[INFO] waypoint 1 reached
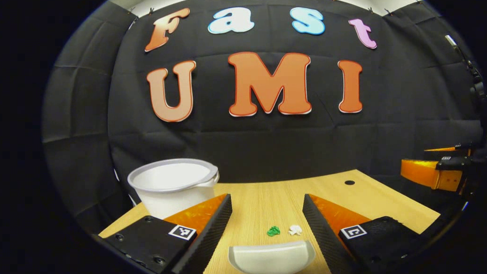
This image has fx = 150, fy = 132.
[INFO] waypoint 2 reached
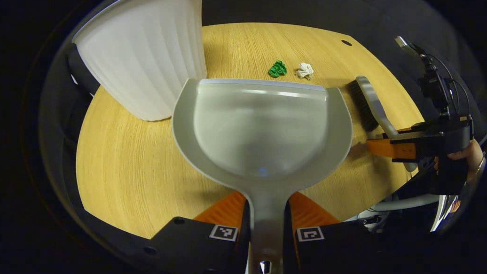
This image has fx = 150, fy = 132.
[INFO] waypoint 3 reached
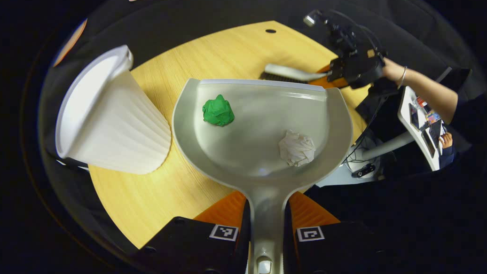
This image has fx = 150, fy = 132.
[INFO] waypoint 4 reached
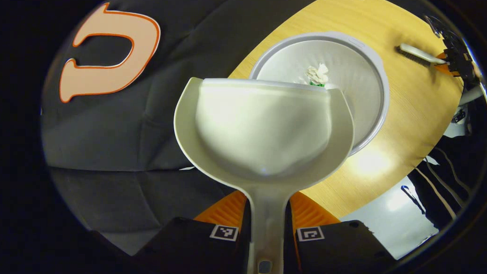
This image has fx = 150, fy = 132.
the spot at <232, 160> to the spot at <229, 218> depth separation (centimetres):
7.1
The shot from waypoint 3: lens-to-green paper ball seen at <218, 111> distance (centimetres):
16.1
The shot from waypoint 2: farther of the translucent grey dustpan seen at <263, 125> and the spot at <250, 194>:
translucent grey dustpan seen at <263, 125>
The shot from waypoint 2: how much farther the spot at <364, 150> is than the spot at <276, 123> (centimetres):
4.5
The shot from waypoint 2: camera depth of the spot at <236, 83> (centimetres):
16.8
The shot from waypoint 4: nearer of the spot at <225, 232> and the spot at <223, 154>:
spot at <225, 232>
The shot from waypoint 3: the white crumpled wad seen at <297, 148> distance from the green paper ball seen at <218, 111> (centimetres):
9.8
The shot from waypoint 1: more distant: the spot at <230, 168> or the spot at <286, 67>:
spot at <230, 168>
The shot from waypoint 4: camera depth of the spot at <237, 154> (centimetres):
16.2
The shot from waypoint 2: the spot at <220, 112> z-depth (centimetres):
17.7
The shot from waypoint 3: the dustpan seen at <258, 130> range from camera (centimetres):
17.1
